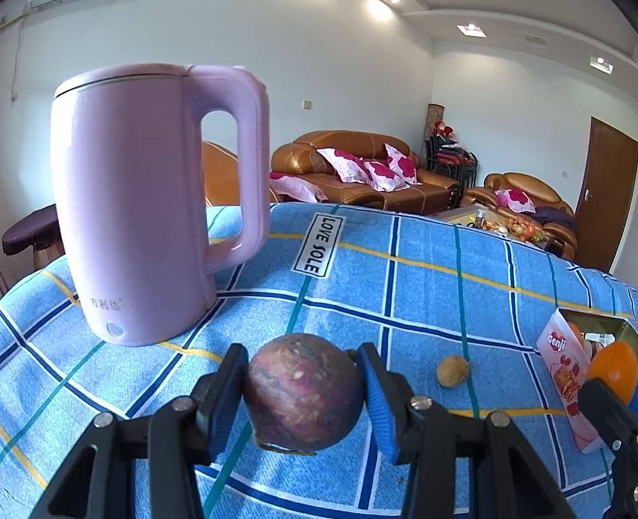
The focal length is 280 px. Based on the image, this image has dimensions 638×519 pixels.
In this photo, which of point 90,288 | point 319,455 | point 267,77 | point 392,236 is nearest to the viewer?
point 319,455

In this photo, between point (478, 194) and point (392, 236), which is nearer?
point (392, 236)

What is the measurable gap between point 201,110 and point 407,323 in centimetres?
23.9

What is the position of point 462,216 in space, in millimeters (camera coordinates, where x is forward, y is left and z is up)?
(1696, -979, 303)

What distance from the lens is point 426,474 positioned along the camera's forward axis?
0.154ft

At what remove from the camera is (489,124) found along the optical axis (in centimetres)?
318.2

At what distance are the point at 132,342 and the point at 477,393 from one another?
282mm

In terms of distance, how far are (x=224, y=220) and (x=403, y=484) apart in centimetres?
33.9

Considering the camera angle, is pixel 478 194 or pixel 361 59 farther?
pixel 478 194

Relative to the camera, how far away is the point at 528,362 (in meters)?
0.198

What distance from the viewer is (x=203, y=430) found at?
0.209ft

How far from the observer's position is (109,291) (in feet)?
0.526

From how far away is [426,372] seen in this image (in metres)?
0.195

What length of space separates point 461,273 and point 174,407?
0.957 ft

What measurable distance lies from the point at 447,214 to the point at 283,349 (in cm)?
190.2

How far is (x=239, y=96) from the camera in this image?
0.163 meters

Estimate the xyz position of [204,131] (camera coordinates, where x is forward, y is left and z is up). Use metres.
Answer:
(1.859, 0.863, 1.011)

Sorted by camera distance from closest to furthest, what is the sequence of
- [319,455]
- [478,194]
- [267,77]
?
[319,455] < [267,77] < [478,194]

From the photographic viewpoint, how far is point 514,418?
0.147 meters

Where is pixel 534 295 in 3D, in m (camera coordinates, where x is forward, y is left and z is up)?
(0.260, -0.263, -0.037)

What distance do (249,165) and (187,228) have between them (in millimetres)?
67

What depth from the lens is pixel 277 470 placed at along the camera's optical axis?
119 mm

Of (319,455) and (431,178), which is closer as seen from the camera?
(319,455)
